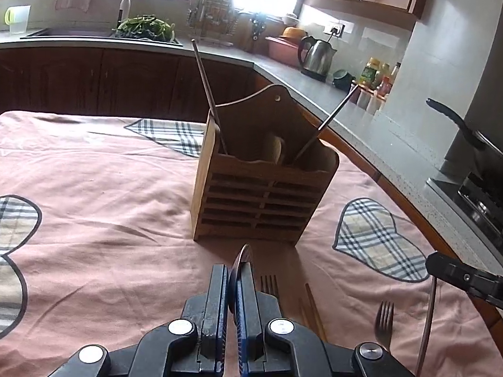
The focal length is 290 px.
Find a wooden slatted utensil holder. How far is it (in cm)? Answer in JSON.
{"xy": [248, 193], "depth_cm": 31.3}
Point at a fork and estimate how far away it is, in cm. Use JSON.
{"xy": [383, 320], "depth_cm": 29.2}
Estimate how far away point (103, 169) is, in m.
0.40
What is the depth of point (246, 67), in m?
1.28
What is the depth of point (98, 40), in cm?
102.3
